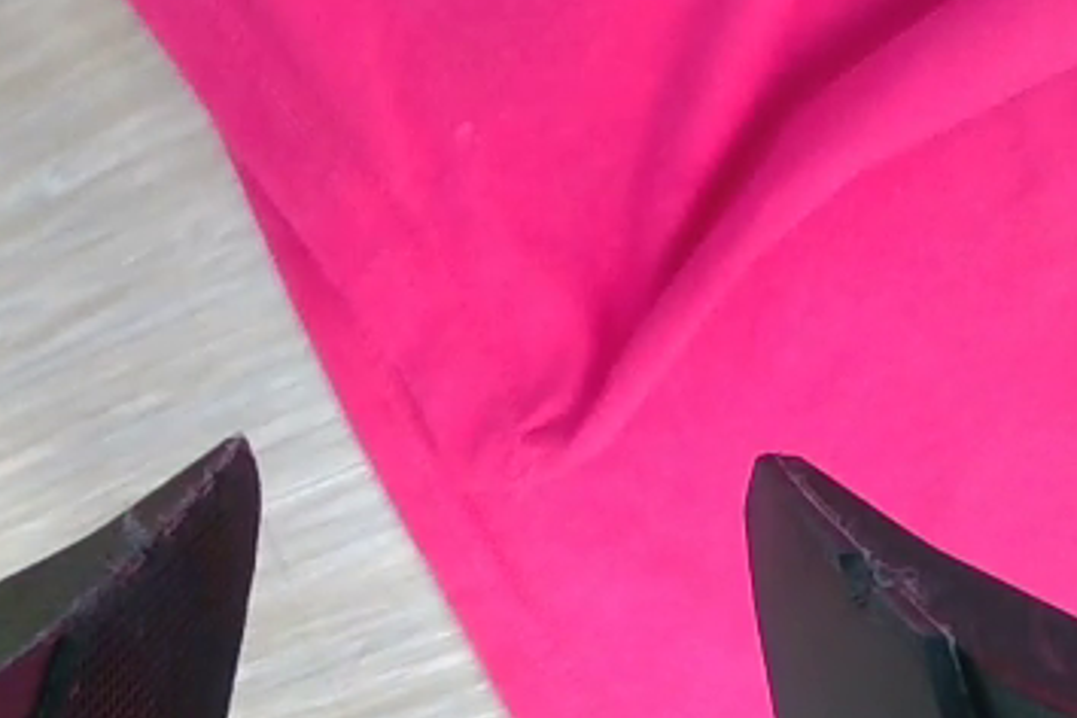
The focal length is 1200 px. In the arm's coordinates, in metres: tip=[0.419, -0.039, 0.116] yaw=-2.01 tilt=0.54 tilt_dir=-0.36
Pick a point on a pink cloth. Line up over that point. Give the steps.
Pink cloth: pixel (905, 34)
Going straight down, the gripper lands at: (538, 246)
Offset right in the picture ~ 0.068 m
Offset up in the picture ~ 0.044 m
Picture right, in the arm's axes = (cos(yaw), sin(yaw)) = (cos(-2.01), sin(-2.01)) = (-0.425, -0.905)
Picture up, in the arm's axes = (-sin(yaw), cos(yaw)) = (0.905, -0.425)
Move = offset right * picture right + offset up * picture up = 0.068 * (-0.425, -0.905) + 0.044 * (0.905, -0.425) = (0.011, -0.080) m
New position = tip + move = (0.419, -0.039) + (0.011, -0.080) = (0.430, -0.119) m
Distance to move = sqrt(0.011**2 + (-0.080)**2) = 0.081 m
Lined up to begin with (within 0.02 m)? 0.081 >= 0.02, so no
